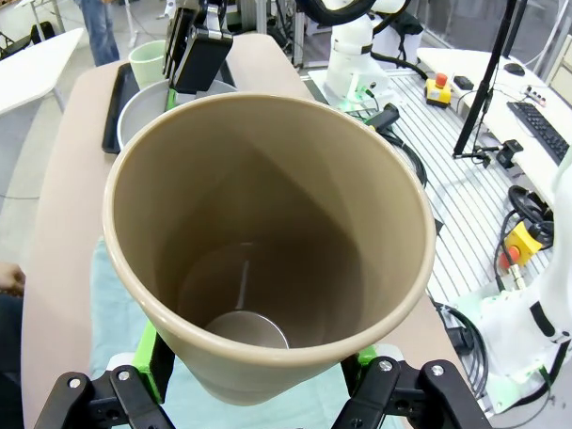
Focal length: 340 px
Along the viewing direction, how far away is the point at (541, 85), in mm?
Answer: 1063 mm
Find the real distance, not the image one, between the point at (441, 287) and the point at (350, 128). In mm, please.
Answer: 592 mm
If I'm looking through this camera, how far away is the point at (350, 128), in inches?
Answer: 4 in
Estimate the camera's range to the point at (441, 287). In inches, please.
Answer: 24 in
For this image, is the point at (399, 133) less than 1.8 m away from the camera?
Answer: yes
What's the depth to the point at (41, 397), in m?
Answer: 0.33 m
